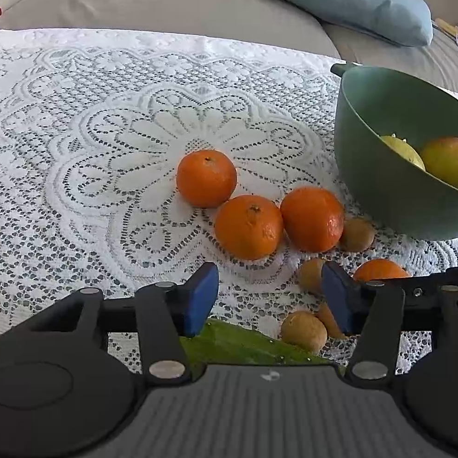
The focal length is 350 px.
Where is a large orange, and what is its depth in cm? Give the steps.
Position in the image: (312, 213)
Opposite edges: (306, 186), (321, 252)
Apparent size = √((321 − 306)² + (252 − 186)²) = 68 px
True size ≈ 4.6 cm
Depth = focal length × true size / apparent size = 350 × 4.6 / 68 = 23.7 cm
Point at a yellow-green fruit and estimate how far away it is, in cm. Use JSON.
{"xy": [451, 159], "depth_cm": 30.2}
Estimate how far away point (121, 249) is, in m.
0.208
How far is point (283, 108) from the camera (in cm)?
38.2
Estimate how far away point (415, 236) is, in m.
0.262
